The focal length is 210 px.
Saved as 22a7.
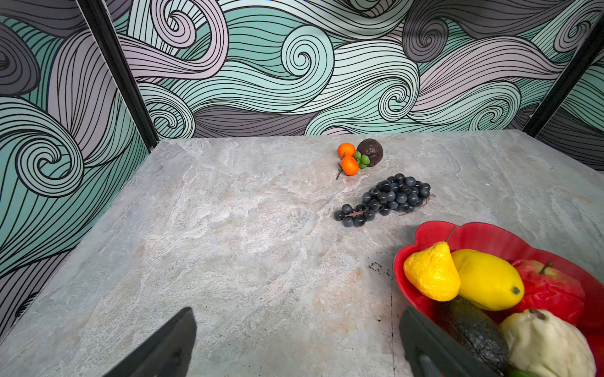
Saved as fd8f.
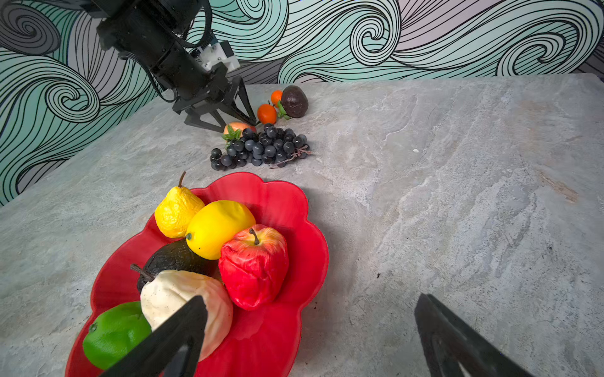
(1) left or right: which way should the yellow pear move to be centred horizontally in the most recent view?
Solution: right
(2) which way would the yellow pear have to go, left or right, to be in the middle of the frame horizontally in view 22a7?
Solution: left
